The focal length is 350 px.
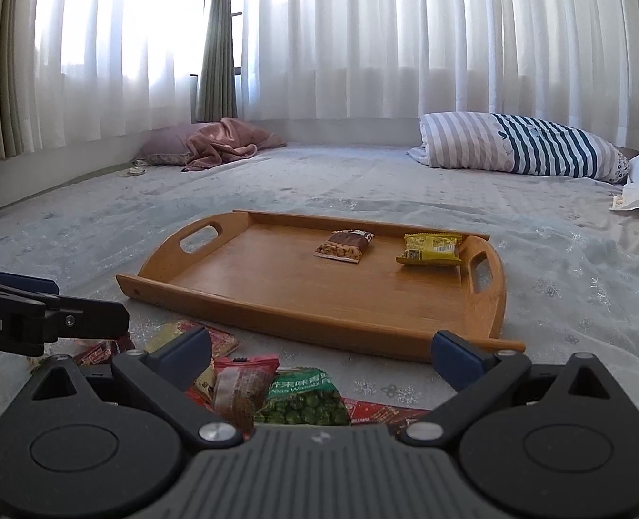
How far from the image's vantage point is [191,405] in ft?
0.215

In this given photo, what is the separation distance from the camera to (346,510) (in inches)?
1.58

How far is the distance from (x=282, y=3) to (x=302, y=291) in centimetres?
182.8

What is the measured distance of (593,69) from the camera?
1177 mm

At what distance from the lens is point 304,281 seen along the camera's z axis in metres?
0.368

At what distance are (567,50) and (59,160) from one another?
7.467 ft

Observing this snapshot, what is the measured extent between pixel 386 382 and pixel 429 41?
171.1 cm

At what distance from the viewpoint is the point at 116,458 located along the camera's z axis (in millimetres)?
45

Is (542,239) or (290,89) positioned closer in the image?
(542,239)

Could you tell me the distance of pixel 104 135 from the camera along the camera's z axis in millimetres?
1138

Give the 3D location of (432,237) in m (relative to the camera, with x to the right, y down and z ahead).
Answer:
(0.142, -0.027, 0.432)

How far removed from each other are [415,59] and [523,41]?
568mm

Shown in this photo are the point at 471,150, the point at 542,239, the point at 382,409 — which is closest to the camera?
the point at 382,409

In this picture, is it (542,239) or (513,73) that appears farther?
(513,73)

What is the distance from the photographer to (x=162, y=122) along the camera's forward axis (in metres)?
1.423

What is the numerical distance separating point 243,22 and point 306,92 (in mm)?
561

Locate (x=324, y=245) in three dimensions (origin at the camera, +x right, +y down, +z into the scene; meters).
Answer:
(0.006, -0.017, 0.429)

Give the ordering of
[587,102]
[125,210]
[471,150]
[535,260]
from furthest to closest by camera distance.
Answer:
1. [587,102]
2. [471,150]
3. [125,210]
4. [535,260]

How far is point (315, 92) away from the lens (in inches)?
66.50

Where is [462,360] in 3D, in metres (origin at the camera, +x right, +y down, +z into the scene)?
(0.045, 0.032, 0.104)

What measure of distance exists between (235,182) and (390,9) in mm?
1277

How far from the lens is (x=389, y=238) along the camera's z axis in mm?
475

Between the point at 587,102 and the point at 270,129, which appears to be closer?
the point at 587,102
